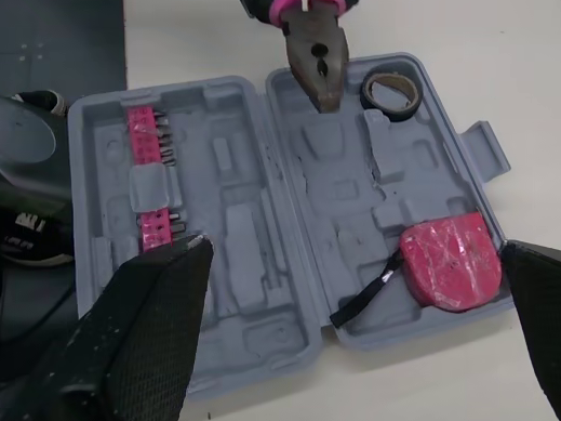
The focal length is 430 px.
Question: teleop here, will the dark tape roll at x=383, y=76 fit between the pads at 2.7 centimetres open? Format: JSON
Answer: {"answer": false}

